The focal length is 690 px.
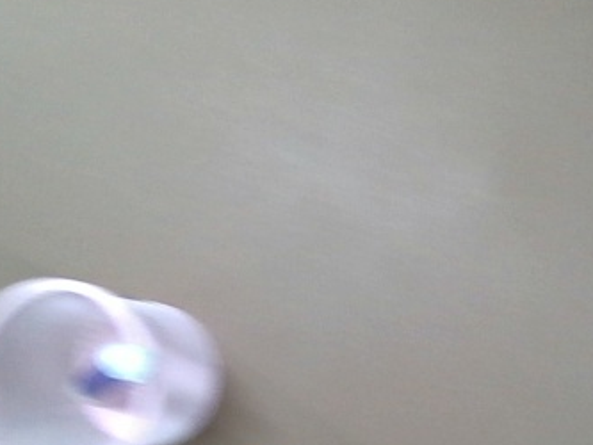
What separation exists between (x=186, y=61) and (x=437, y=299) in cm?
20.2

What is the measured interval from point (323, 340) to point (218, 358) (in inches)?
2.38

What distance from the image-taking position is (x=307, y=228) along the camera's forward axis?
1.269ft

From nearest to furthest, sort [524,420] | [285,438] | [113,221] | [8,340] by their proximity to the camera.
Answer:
[8,340]
[524,420]
[285,438]
[113,221]

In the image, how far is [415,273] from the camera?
0.371 meters

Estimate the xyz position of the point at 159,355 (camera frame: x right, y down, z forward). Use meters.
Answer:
(-0.067, 0.066, 0.338)

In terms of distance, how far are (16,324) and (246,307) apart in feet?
0.397

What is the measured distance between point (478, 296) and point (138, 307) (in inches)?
7.30

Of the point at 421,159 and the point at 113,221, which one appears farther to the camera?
the point at 113,221

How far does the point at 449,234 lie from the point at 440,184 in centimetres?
2.8

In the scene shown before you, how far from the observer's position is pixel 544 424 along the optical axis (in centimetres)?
34.4

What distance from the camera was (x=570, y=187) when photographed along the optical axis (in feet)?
1.189

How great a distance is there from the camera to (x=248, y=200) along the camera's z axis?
397mm

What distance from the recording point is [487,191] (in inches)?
14.61

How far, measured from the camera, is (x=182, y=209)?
1.324 feet

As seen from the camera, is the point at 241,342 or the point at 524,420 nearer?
the point at 524,420

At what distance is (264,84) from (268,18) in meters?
0.039

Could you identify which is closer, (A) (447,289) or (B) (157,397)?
(B) (157,397)

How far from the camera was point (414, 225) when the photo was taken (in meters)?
0.376

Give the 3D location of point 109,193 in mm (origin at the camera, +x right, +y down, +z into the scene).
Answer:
(-110, -16, 414)

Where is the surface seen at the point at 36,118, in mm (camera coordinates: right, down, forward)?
(-158, -62, 432)

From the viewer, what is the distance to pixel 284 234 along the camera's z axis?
38.9 cm

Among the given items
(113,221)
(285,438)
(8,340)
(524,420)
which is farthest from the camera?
(113,221)
